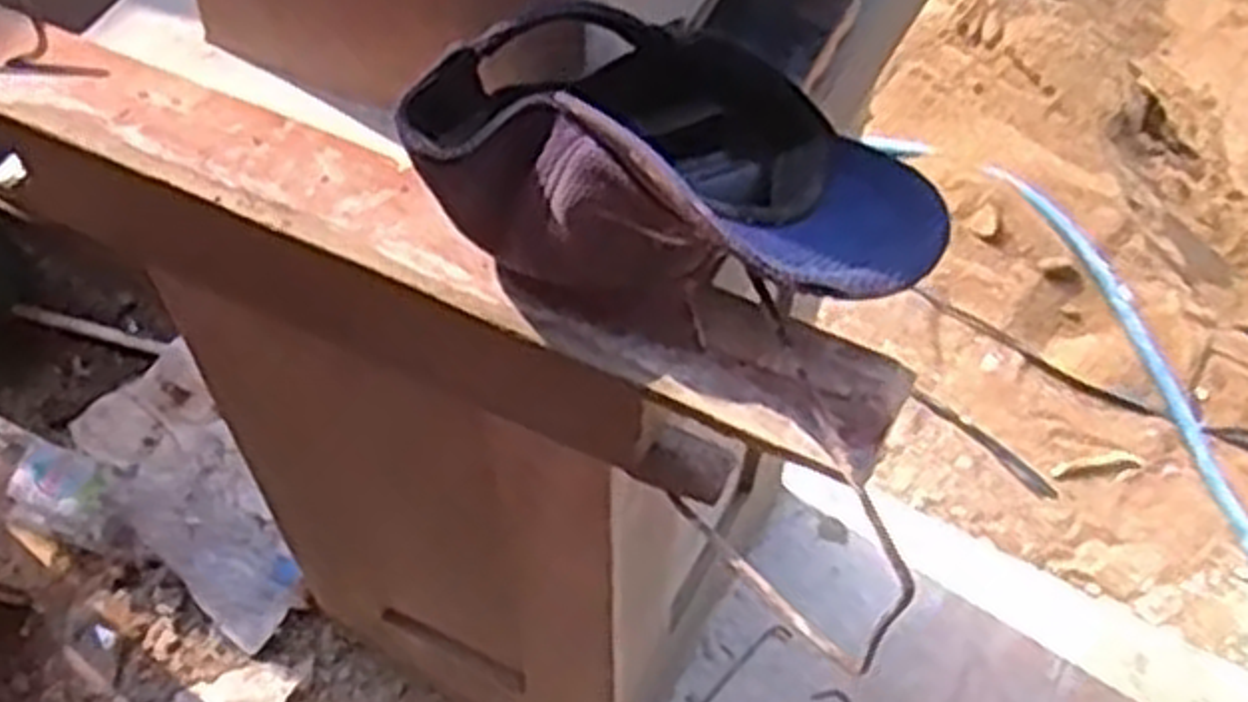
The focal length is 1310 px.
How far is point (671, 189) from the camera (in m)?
0.55
